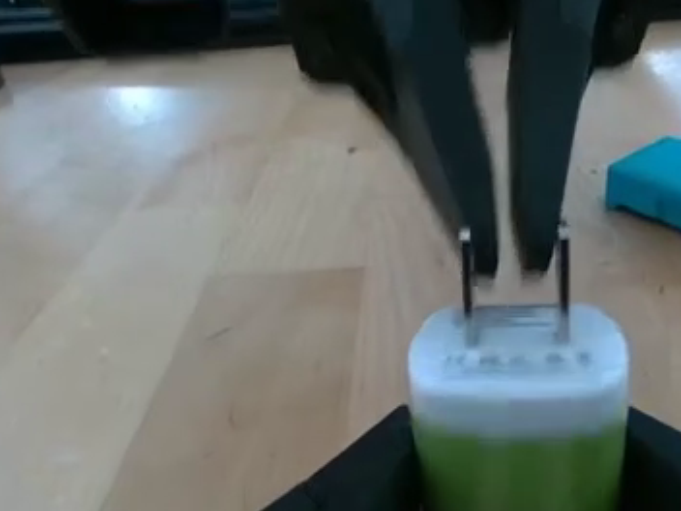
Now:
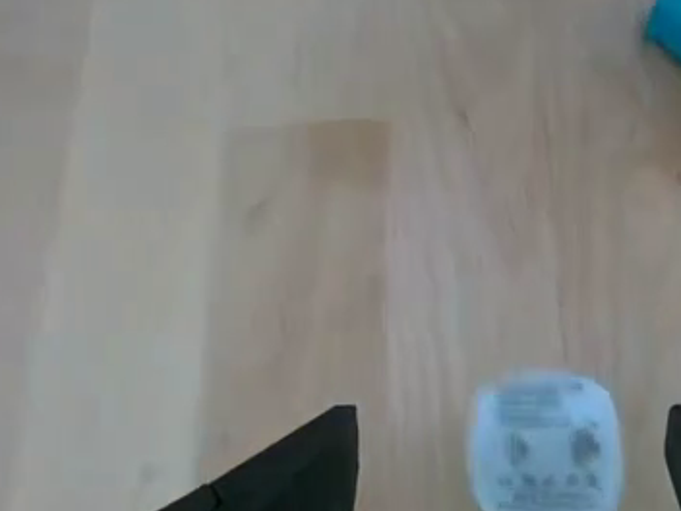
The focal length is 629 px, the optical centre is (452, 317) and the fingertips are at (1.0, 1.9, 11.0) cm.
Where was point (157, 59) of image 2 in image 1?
[161, 242]
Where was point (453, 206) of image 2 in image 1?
[428, 318]
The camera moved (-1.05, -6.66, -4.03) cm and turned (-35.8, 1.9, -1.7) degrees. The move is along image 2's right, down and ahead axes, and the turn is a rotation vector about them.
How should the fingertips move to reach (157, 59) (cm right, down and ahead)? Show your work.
In image 1: (161, 242)
Lens distortion: small
With the camera's turn undone = (161, 242) rotated by (35.8, -1.9, 1.7) degrees = (34, -284)
Disparity in y = -284 - 59 = -343 px
Pixels from centre = -284 - 317 = -601 px
Depth = (focal length * move down - pixels from centre * move ahead) / disparity = (629 * (-6.66) - (-601) * (-4.03)) / (-343) = (-4189.14 - 2422.03) / (-343) = -6611.17 / (-343) = 19.3 cm
Right of the camera = (x - centre x) * depth / focal length = (157 - 452) * 19.3 / 629 = -9.1 cm
Down from the camera = (y - centre y) * depth / focal length = (59 - 317) * 19.3 / 629 = -7.9 cm
From the fingertips = (right, down, depth) - fingertips = (-9.1, -7.9, 19.3) - (1.0, 1.9, 11.0) = (-10.1, -9.8, 8.3) cm
Between the fingers? no
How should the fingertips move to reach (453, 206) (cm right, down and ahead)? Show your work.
In image 1: (428, 318)
Lens distortion: small
With the camera's turn undone = (428, 318) rotated by (35.8, -1.9, 1.7) degrees = (405, -137)
Disparity in y = -137 - 206 = -343 px
Pixels from centre = -137 - 317 = -454 px
Depth = (focal length * move down - pixels from centre * move ahead) / disparity = (629 * (-6.66) - (-454) * (-4.03)) / (-343) = (-4189.14 - 1829.62) / (-343) = -6018.76 / (-343) = 17.5 cm
Right of the camera = (x - centre x) * depth / focal length = (453 - 452) * 17.5 / 629 = 0.0 cm
Down from the camera = (y - centre y) * depth / focal length = (206 - 317) * 17.5 / 629 = -3.1 cm
From the fingertips = (right, down, depth) - fingertips = (0.0, -3.1, 17.5) - (1.0, 1.9, 11.0) = (-1.0, -5.0, 6.5) cm
Between the fingers? no
